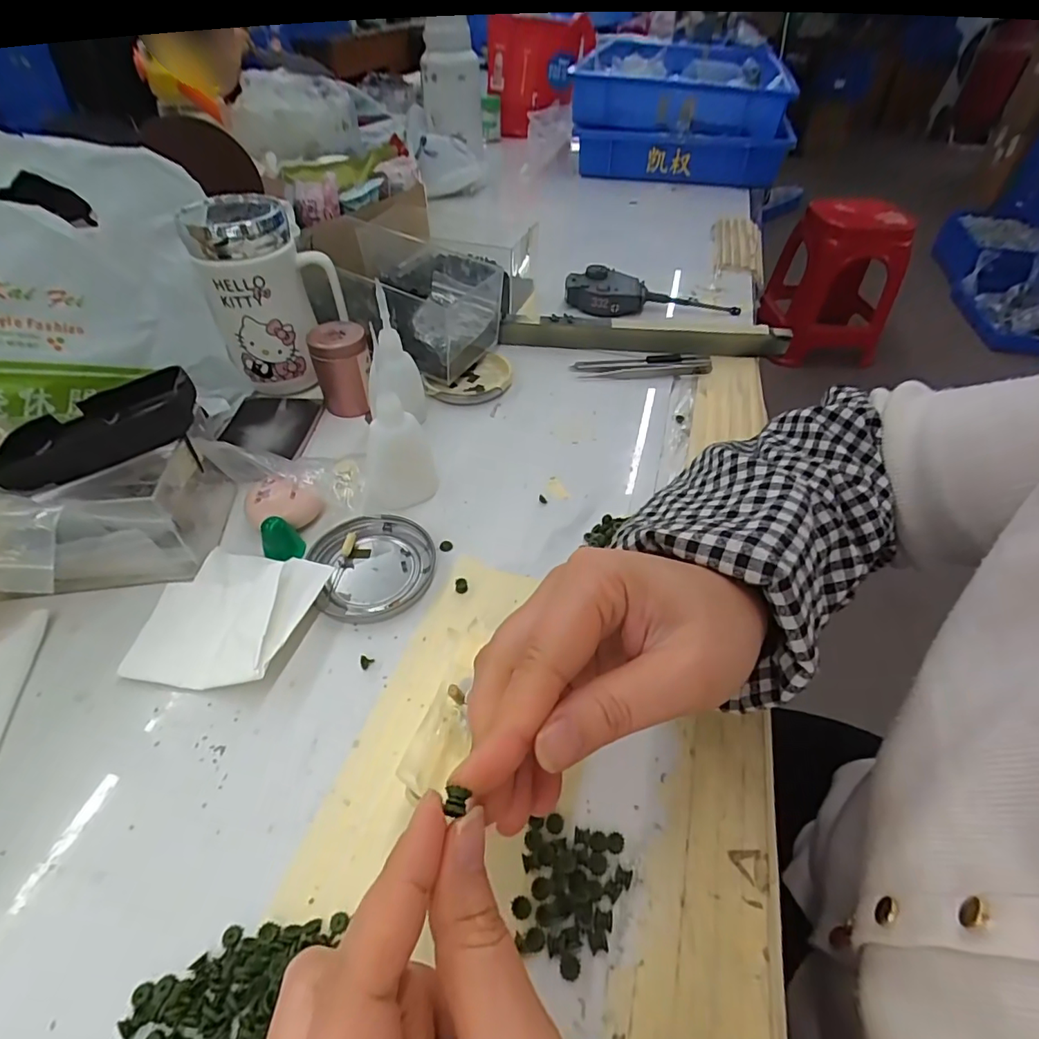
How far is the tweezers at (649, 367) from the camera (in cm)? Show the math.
Opposite edges: (570, 367), (711, 364)
Real span parallel to the image plane ≈ 13.3 cm
Span in the image = √((711 - 570)² + (367 - 364)²) = 141 px
Focal length ≈ 520 px
Distance from the camera = focal length × real span / span in the image = 520 × 13.3 / 141 = 49.0 cm
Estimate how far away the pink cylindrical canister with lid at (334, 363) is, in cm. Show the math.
Opposite edges: (335, 321), (344, 418)
Real span parallel to the image plane ≈ 8.0 cm
Span in the image = √((344 - 335)² + (418 - 321)²) = 97 px
Distance from the camera = focal length × real span / span in the image = 520 × 8.0 / 97 = 42.9 cm
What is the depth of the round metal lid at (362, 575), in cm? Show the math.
Opposite edges: (305, 557), (436, 557)
Real span parallel to the image plane ≈ 8.2 cm
Span in the image = 436 - 305 = 131 px
Distance from the camera = focal length × real span / span in the image = 520 × 8.2 / 131 = 32.5 cm
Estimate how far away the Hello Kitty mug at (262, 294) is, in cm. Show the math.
Opposite edges: (227, 194), (307, 390)
Real span parallel to the image plane ≈ 17.4 cm
Span in the image = √((307 - 227)² + (390 - 194)²) = 212 px
Distance from the camera = focal length × real span / span in the image = 520 × 17.4 / 212 = 42.7 cm
